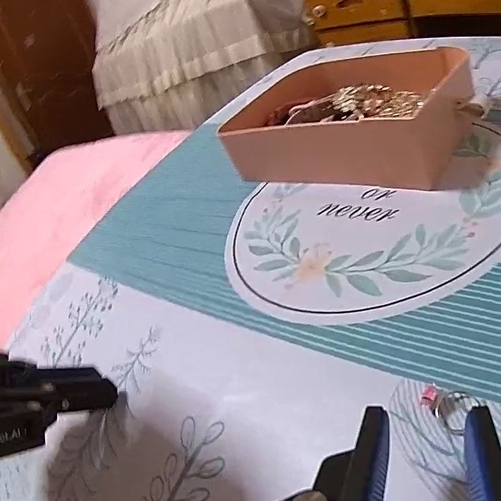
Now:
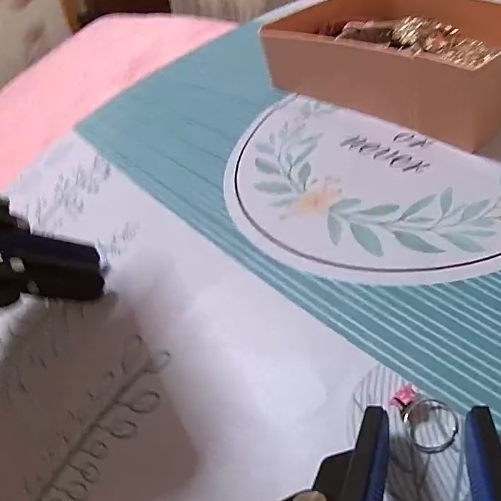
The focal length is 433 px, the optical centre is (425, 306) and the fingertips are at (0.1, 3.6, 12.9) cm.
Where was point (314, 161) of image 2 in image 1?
[300, 234]
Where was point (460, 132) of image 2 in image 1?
[416, 175]
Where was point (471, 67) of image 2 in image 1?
[409, 116]
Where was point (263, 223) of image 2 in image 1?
[273, 296]
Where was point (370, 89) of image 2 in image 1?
[328, 160]
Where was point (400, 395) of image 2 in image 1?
[427, 395]
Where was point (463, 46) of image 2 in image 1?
[397, 100]
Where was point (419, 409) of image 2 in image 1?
[445, 402]
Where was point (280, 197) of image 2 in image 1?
[280, 271]
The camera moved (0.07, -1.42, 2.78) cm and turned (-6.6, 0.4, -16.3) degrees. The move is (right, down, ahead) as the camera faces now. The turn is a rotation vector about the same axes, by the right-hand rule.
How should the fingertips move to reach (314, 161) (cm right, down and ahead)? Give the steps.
Same point in image 1: (300, 234)
Lens distortion: too large to triangulate
Depth ≈ 21.3 cm
Right of the camera ≈ -5.8 cm
Down from the camera ≈ -7.6 cm
From the fingertips = (right, down, depth) - fingertips = (-5.8, -7.6, 21.3) - (0.1, 3.6, 12.9) = (-5.9, -11.2, 8.4) cm
Between the fingers? no
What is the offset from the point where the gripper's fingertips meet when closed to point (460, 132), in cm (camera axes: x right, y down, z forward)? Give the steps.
Same point in image 1: (416, 175)
Lens distortion: too large to triangulate
Depth ≈ 20.7 cm
Right of the camera ≈ 1.8 cm
Down from the camera ≈ -8.9 cm
From the fingertips = (right, down, depth) - fingertips = (1.8, -8.9, 20.7) - (0.1, 3.6, 12.9) = (1.7, -12.5, 7.8) cm
Between the fingers? no
